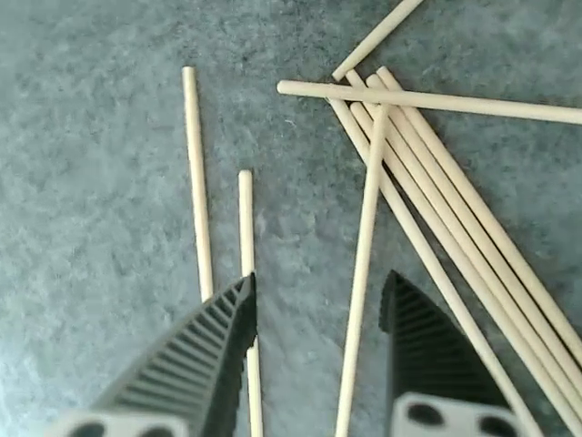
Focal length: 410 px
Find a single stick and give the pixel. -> x=368, y=228
